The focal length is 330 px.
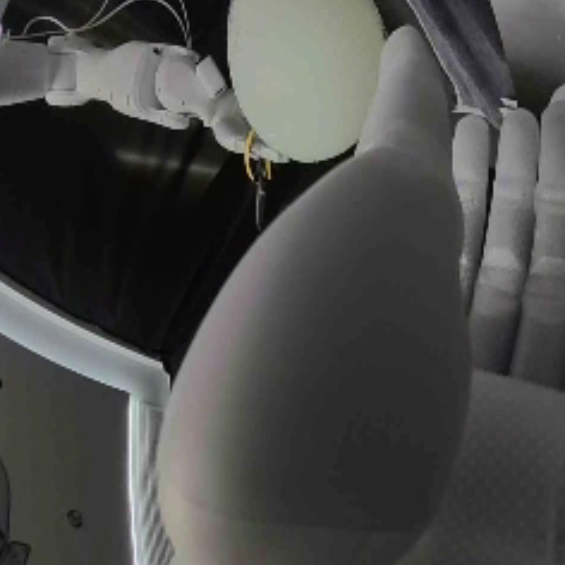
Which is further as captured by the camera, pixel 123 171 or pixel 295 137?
pixel 123 171

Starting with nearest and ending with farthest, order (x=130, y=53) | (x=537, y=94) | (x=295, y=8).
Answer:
1. (x=537, y=94)
2. (x=295, y=8)
3. (x=130, y=53)

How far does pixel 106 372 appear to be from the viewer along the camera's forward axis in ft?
4.727

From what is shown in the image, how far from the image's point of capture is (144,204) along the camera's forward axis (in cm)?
131.1

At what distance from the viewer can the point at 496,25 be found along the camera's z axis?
4.98 inches

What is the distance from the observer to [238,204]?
1.479 metres

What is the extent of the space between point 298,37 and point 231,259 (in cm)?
124.6

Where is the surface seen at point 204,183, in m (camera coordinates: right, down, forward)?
(-0.338, -0.321, 1.366)

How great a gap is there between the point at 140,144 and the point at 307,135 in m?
1.114

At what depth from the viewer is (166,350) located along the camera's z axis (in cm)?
169.8

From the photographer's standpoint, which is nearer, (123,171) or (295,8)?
(295,8)

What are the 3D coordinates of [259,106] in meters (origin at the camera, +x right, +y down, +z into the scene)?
(-0.025, -0.126, 0.283)

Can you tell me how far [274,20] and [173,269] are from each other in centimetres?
136.3

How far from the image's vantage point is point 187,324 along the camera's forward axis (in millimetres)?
1668

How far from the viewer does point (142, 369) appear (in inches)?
62.15

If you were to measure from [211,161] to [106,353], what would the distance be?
85.9cm

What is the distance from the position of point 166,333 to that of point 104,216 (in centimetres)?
57.1

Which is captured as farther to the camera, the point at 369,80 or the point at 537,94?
the point at 369,80

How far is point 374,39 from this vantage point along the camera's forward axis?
0.247 metres

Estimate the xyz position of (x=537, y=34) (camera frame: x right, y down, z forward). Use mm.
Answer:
(120, -95, 103)

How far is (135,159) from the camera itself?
1212 mm

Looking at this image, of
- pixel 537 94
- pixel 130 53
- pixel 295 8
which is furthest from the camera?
pixel 130 53
